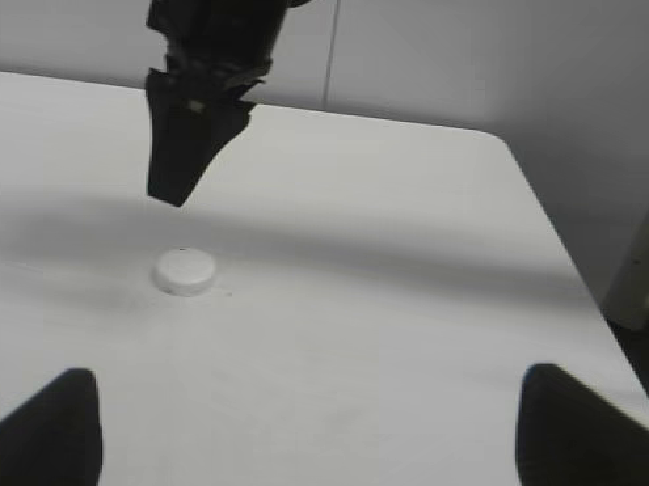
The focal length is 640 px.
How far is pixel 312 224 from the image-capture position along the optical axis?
485 mm

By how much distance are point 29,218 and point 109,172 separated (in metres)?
0.08

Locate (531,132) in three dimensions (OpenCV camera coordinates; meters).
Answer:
(0.210, -0.112, 0.667)

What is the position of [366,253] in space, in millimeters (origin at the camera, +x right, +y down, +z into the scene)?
(30, 7, 465)

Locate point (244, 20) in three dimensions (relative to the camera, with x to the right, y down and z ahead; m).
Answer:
(-0.040, -0.111, 0.317)

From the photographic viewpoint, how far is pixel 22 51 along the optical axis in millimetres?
634

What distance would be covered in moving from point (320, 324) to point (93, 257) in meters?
0.16

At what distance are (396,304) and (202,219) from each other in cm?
15.4

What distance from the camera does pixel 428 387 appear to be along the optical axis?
1.232 ft

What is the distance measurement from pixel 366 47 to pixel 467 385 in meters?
0.37

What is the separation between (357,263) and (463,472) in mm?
163

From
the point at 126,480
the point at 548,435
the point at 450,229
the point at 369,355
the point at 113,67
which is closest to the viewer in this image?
the point at 548,435

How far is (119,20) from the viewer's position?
61.8 cm

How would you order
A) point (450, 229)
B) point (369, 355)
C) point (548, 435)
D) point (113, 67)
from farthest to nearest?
point (113, 67) > point (450, 229) > point (369, 355) > point (548, 435)

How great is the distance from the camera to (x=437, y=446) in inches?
13.60

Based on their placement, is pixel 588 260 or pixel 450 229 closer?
pixel 450 229

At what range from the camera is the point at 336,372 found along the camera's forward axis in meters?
0.37

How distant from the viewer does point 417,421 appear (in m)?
0.36

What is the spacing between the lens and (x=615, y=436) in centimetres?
8.6

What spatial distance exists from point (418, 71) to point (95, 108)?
1.024 ft

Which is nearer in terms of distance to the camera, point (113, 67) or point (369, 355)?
point (369, 355)

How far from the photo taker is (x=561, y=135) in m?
0.67

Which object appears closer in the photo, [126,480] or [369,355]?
[126,480]
